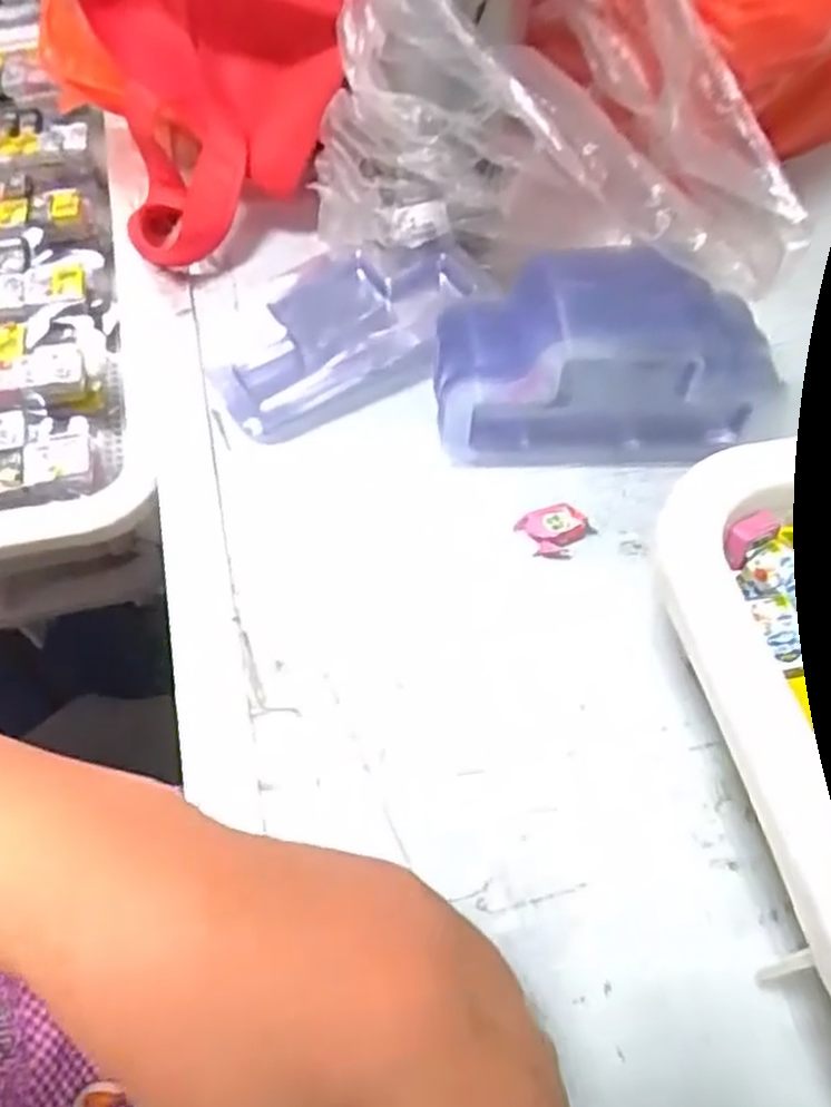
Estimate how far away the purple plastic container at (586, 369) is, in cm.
34.2
